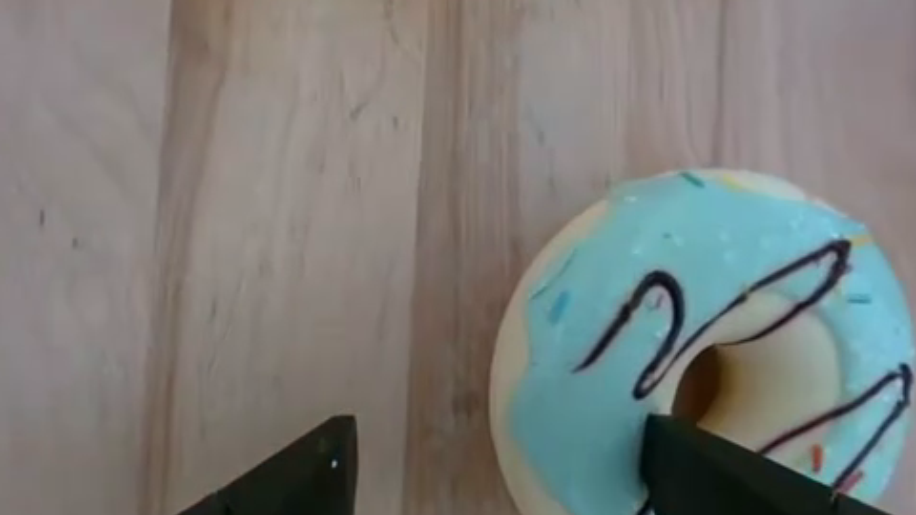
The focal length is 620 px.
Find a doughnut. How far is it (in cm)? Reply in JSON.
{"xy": [707, 309], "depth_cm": 10.3}
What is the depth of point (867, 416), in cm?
10.9
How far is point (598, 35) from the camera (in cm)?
13.7
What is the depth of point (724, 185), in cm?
10.5
